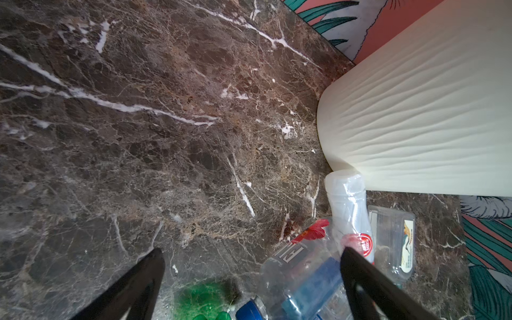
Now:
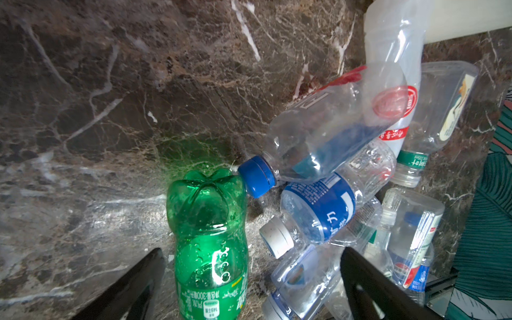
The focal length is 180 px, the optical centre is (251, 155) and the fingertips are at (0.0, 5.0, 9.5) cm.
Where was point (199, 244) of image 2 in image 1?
out of view
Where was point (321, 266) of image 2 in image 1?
out of view
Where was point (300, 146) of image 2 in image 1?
[284, 298]
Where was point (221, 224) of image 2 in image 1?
out of view
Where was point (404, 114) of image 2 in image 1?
[366, 255]
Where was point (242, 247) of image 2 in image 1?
out of view
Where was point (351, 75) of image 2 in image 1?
[318, 230]
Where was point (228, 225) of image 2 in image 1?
out of view
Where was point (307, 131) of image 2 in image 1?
[288, 285]
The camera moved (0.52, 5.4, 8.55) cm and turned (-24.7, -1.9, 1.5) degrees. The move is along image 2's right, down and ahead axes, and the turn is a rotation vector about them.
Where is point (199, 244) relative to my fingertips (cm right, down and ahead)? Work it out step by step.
Same point in image 1: out of view, so can't triangulate
Depth ≈ 12.2 cm
Right of the camera ≈ -3.6 cm
Down from the camera ≈ 5.7 cm
From the fingertips = (right, down, depth) − fingertips = (-3.6, 5.7, 12.2) − (0.0, 5.0, 9.5) = (-3.6, 0.7, 2.7) cm
Between the fingers? no
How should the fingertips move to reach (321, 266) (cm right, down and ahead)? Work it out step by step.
Same point in image 1: out of view, so can't triangulate
Depth ≈ 20.3 cm
Right of the camera ≈ 8.0 cm
Down from the camera ≈ 11.8 cm
From the fingertips = (right, down, depth) − fingertips = (8.0, 11.8, 20.3) − (0.0, 5.0, 9.5) = (8.0, 6.8, 10.8) cm
Between the fingers? no
